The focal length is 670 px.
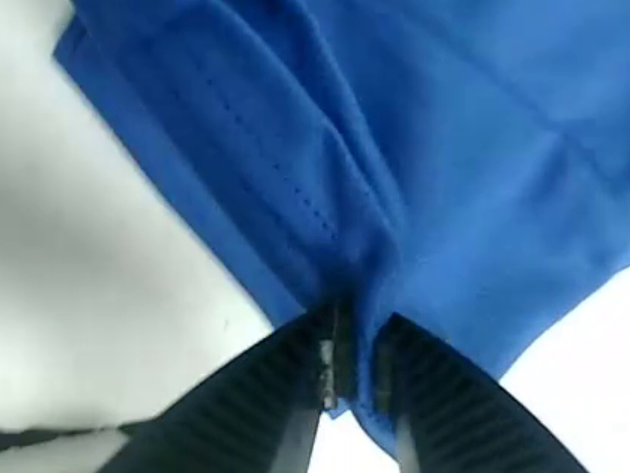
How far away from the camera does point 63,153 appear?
16.3 cm

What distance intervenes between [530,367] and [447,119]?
0.071 m

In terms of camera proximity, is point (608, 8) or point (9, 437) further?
point (9, 437)

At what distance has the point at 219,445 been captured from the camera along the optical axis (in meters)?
0.095

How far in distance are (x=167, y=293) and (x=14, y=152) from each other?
0.047 meters

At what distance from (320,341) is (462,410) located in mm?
31

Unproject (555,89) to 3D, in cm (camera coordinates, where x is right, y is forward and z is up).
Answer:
(5.0, 13.7, 3.1)

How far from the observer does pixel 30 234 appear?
0.174 m

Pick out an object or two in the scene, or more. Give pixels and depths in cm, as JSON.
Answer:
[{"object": "blue shirt", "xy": [500, 66], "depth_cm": 13.6}]

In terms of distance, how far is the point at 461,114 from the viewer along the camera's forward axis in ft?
0.460

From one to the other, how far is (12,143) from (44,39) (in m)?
0.026

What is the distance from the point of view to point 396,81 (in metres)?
0.141

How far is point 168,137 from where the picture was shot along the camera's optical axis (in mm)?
153

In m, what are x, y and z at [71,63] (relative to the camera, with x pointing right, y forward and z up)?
(-0.052, 0.153, 0.037)

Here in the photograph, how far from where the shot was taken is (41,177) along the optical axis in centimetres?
16.7

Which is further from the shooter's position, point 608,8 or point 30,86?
point 30,86

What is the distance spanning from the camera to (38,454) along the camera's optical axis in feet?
0.646

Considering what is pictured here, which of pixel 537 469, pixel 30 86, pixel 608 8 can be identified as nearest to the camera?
pixel 537 469
